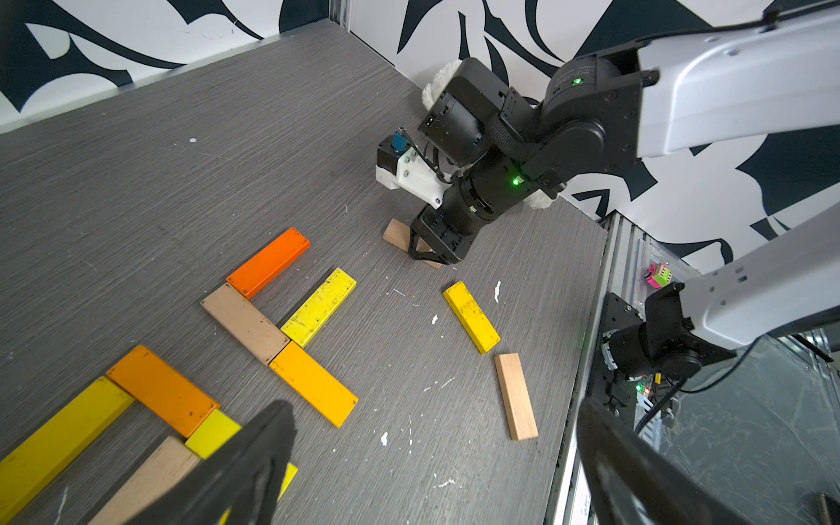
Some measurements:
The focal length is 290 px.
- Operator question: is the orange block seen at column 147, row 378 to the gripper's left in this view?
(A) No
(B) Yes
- B
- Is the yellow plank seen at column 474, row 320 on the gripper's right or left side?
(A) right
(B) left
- A
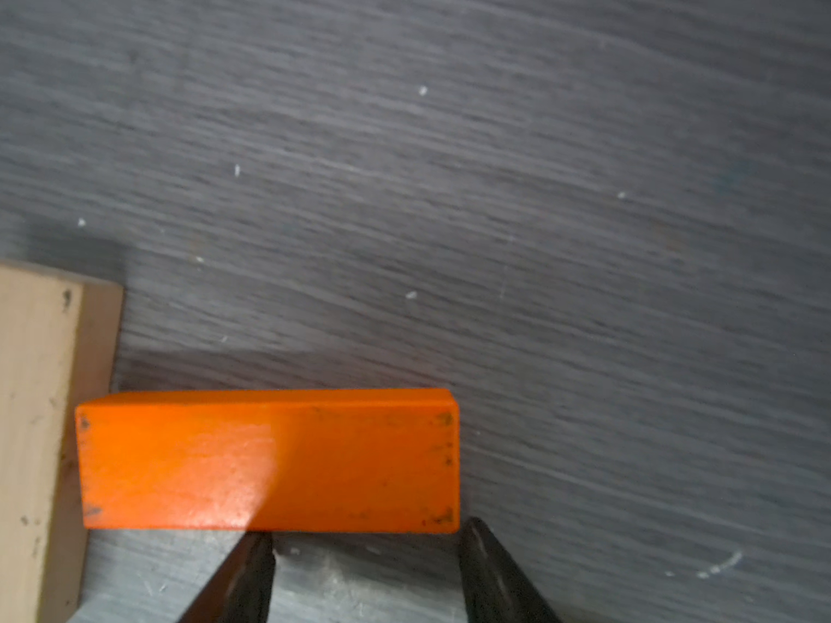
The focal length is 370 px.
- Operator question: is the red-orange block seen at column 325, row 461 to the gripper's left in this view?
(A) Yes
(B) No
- A
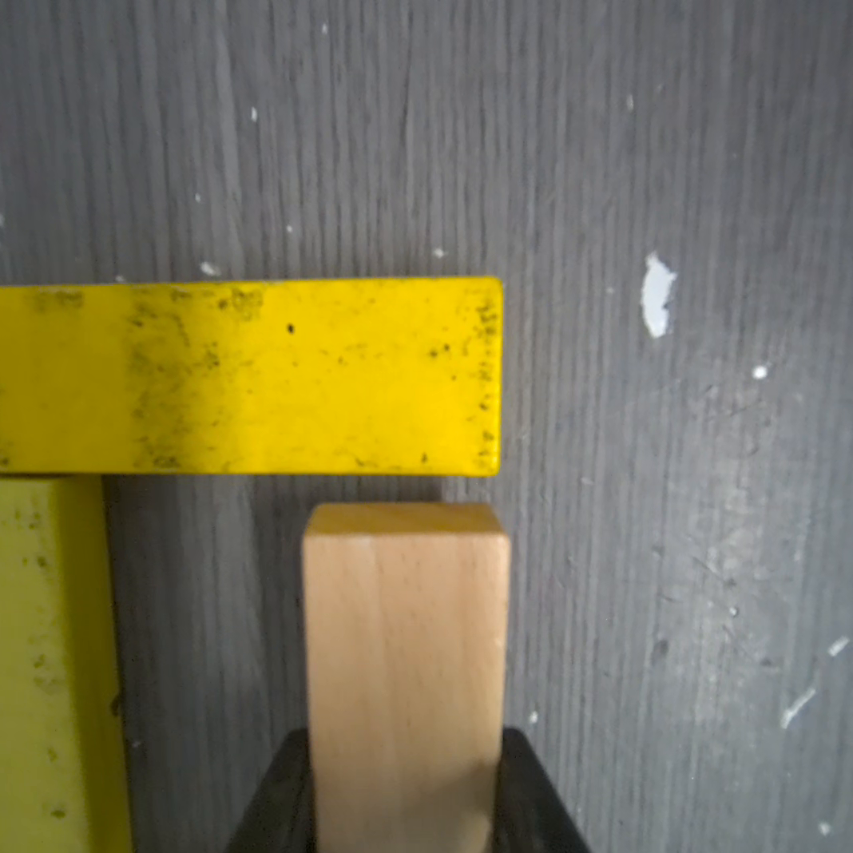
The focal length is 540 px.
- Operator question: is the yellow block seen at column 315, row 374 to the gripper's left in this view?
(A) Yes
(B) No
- A
